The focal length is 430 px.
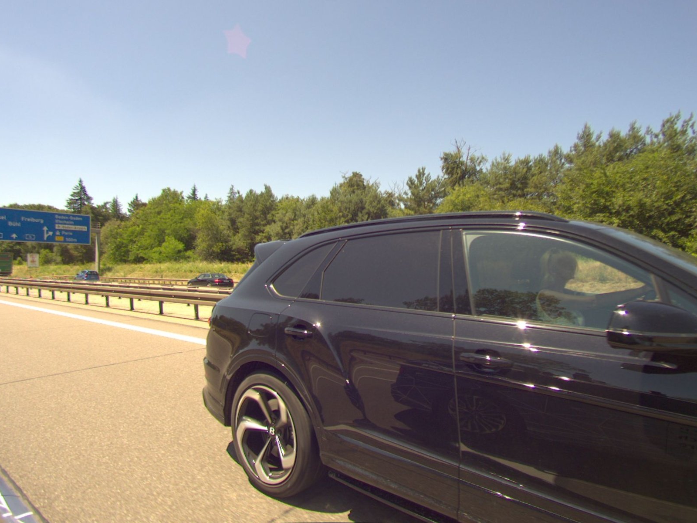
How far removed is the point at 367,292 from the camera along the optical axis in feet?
10.9

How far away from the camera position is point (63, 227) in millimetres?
63969

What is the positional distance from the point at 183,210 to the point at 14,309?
206ft

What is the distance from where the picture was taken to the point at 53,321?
11180 mm

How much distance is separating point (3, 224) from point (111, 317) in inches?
2443

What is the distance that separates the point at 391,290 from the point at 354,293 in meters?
0.62

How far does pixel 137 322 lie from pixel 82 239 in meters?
65.9

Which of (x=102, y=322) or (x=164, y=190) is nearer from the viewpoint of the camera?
(x=102, y=322)

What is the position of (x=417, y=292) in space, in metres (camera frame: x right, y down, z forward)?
(0.56, 0.24, 3.53)

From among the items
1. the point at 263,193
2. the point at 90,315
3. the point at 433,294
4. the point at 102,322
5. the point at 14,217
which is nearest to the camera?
the point at 433,294

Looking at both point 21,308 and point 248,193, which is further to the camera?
point 248,193

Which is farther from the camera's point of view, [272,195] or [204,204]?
[204,204]

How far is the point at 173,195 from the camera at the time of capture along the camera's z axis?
77.9 meters

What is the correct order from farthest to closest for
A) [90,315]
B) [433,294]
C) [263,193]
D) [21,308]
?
[263,193]
[21,308]
[90,315]
[433,294]

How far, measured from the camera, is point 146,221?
7763cm

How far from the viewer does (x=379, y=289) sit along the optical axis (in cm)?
363

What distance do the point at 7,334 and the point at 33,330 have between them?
56 centimetres

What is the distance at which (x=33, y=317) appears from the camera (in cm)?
1204

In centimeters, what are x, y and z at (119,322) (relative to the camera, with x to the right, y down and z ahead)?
(-587, 151, 1096)

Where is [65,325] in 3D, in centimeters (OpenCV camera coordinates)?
(-693, 152, 1044)

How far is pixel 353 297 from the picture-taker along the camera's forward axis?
3.35 metres

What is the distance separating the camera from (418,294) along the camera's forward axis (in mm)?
3402

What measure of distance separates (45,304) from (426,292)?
17272 mm
